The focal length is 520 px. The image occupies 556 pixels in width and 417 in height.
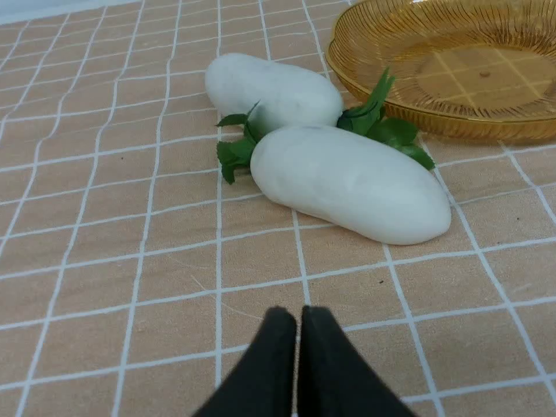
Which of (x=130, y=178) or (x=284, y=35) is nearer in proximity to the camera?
(x=130, y=178)

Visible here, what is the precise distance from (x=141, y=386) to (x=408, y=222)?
158 millimetres

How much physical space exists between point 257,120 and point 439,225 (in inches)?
5.86

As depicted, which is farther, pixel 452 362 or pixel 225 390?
pixel 452 362

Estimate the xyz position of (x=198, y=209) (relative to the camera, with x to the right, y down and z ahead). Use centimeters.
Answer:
(-5.2, 0.1, 34.5)

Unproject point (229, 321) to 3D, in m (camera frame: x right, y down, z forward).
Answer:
(-0.025, 0.059, 0.273)

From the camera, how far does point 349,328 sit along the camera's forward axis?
0.258m

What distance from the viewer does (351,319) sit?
0.262 m

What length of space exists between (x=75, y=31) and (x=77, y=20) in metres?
0.036

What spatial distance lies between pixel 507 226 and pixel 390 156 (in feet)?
0.254

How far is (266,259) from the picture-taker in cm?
30.2

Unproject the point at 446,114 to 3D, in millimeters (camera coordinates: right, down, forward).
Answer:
(106, -59, 330)

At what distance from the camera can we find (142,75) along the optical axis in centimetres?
51.5

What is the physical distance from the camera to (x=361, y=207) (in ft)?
0.932

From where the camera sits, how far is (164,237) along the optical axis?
329mm

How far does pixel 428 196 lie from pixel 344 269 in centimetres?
6.0

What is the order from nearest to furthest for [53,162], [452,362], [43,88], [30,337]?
1. [452,362]
2. [30,337]
3. [53,162]
4. [43,88]

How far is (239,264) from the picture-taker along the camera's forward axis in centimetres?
30.2

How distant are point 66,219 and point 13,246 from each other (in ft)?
0.118

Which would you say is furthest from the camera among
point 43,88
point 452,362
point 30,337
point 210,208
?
point 43,88

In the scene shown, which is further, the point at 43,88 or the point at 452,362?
the point at 43,88

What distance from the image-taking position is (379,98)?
0.351m

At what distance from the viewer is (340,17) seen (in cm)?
45.3
